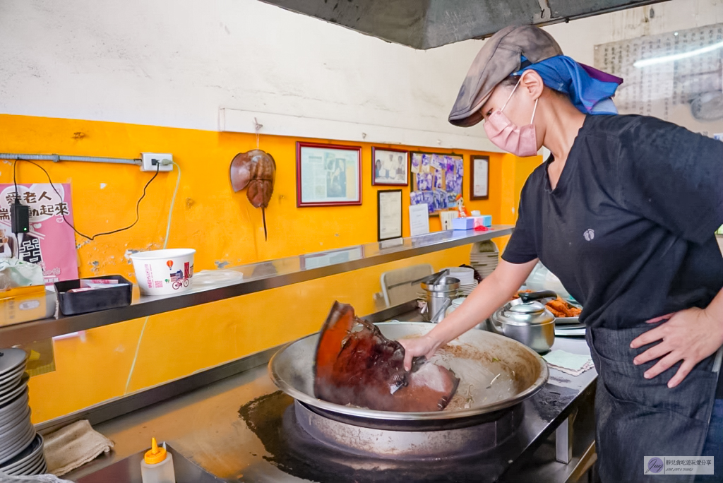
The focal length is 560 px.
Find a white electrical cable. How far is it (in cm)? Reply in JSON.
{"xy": [164, 246], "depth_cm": 226.0}
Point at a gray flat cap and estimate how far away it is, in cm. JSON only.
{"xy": [500, 67], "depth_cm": 112.4}
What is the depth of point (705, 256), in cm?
106.0
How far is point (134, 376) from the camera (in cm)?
218.7
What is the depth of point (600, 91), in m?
1.13
